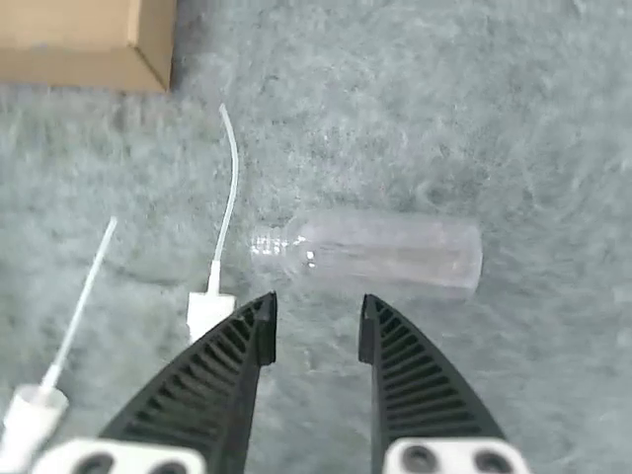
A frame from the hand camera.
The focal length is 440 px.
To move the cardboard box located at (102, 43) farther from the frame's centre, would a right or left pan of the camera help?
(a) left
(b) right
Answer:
b
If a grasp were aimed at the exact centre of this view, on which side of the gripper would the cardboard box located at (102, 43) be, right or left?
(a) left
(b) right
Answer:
a
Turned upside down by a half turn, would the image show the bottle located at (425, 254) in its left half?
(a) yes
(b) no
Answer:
a
